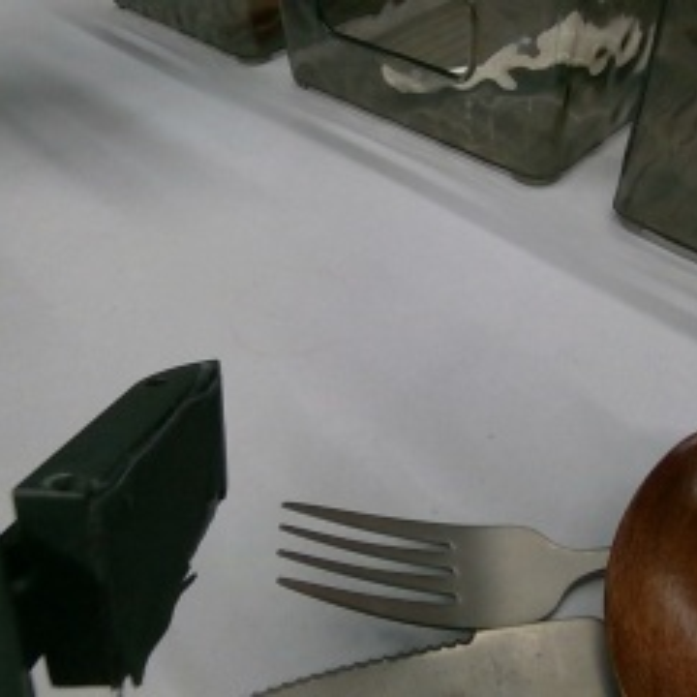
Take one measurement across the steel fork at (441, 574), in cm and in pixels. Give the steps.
Real size ~ 2.1 cm
Edges: (436, 624), (447, 526)
Apparent size = sqrt((447 - 436)**2 + (624 - 526)**2) = 99 px
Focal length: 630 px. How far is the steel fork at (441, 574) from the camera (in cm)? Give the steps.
Depth = focal length * real size / apparent size = 630 * 2.1 / 99 = 13.4 cm
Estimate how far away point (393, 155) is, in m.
0.255
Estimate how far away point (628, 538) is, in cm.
12.3
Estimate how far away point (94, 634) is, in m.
0.061
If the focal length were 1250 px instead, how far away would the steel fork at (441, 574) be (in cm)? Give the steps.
Depth = focal length * real size / apparent size = 1250 * 2.1 / 99 = 26.5 cm
